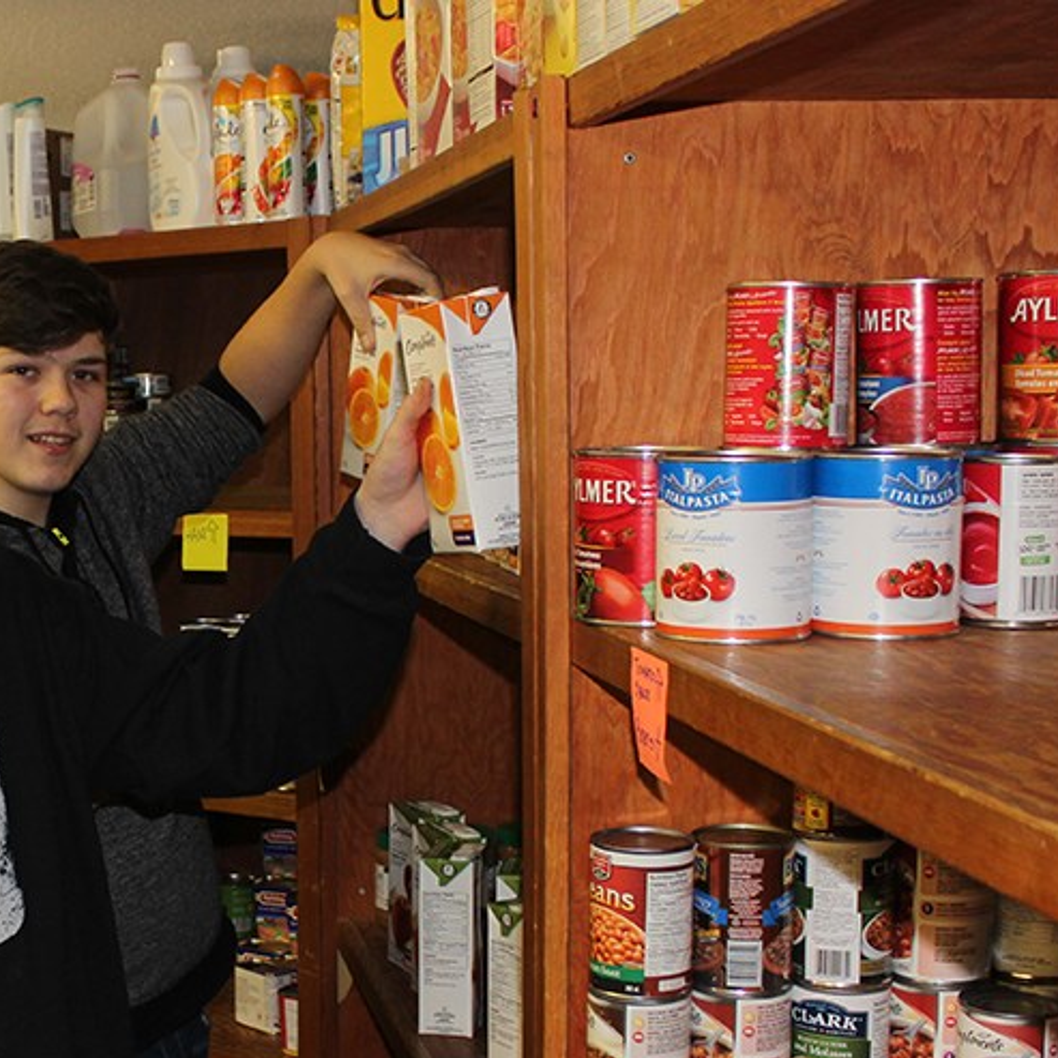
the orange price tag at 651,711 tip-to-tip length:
0.09 meters
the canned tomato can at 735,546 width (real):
0.10 meters
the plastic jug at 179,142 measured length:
0.23 meters
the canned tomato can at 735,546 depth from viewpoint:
1.87 meters
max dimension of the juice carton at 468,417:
0.20 meters
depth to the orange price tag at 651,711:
1.87 meters
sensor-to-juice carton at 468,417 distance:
2.16 meters
